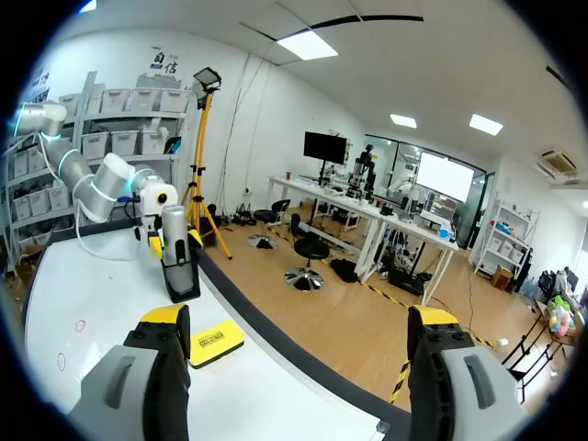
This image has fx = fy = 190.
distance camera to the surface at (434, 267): 265.4 cm
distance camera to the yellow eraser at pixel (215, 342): 25.0 cm
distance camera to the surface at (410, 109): 294.6 cm
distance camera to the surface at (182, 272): 31.7 cm
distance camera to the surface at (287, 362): 26.8 cm
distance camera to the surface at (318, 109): 351.9 cm
